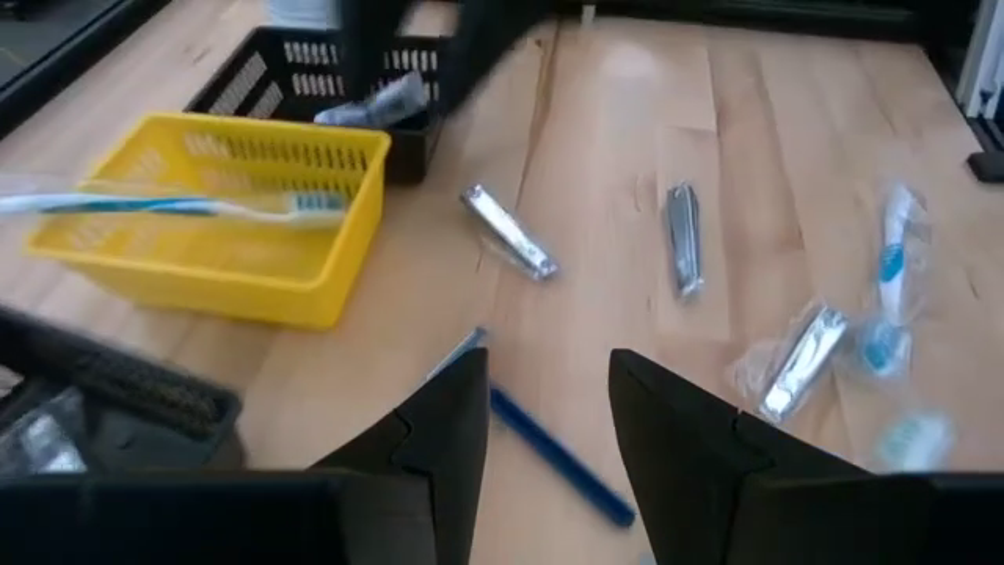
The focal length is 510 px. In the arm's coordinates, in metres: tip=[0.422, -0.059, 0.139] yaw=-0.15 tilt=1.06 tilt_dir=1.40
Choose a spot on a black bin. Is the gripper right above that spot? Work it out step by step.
Black bin: pixel (276, 80)
Going straight down, the gripper lands at: (523, 543)
Offset right in the picture ≈ -0.184 m
Offset up in the picture ≈ 0.317 m
Picture right, in the arm's axes = (cos(yaw), sin(yaw)) = (cos(-0.15), sin(-0.15)) = (0.989, -0.149)
Picture up, in the arm's axes = (-sin(yaw), cos(yaw)) = (0.149, 0.989)
Move = offset right × picture right + offset up × picture up = -0.184 × (0.989, -0.149) + 0.317 × (0.149, 0.989) = (-0.135, 0.341) m
Goal = tip + move = (0.422, -0.059) + (-0.135, 0.341) = (0.287, 0.282) m
Length of the move = √((-0.135)² + 0.341²) = 0.367 m
Lined up (within 0.02 m)? 0.367 ≥ 0.02, so no
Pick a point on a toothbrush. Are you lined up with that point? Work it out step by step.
Toothbrush: pixel (316, 209)
Going straight down, the gripper lands at: (523, 543)
Offset right in the picture ≈ -0.119 m
Offset up in the picture ≈ 0.169 m
Picture right, in the arm's axes = (cos(yaw), sin(yaw)) = (cos(-0.15), sin(-0.15)) = (0.989, -0.149)
Picture up, in the arm's axes = (-sin(yaw), cos(yaw)) = (0.149, 0.989)
Move = offset right × picture right + offset up × picture up = -0.119 × (0.989, -0.149) + 0.169 × (0.149, 0.989) = (-0.093, 0.185) m
Goal = tip + move = (0.422, -0.059) + (-0.093, 0.185) = (0.329, 0.126) m
Length of the move = √((-0.093)² + 0.185²) = 0.207 m
Lined up (within 0.02 m)? 0.207 ≥ 0.02, so no
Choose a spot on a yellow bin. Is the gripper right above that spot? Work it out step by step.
Yellow bin: pixel (270, 261)
Going straight down, the gripper lands at: (523, 543)
Offset right in the picture ≈ -0.146 m
Offset up in the picture ≈ 0.148 m
Picture right, in the arm's axes = (cos(yaw), sin(yaw)) = (cos(-0.15), sin(-0.15)) = (0.989, -0.149)
Picture up, in the arm's axes = (-sin(yaw), cos(yaw)) = (0.149, 0.989)
Move = offset right × picture right + offset up × picture up = -0.146 × (0.989, -0.149) + 0.148 × (0.149, 0.989) = (-0.122, 0.168) m
Goal = tip + move = (0.422, -0.059) + (-0.122, 0.168) = (0.300, 0.109) m
Length of the move = √((-0.122)² + 0.168²) = 0.208 m
Lined up (within 0.02 m)? 0.208 ≥ 0.02, so no
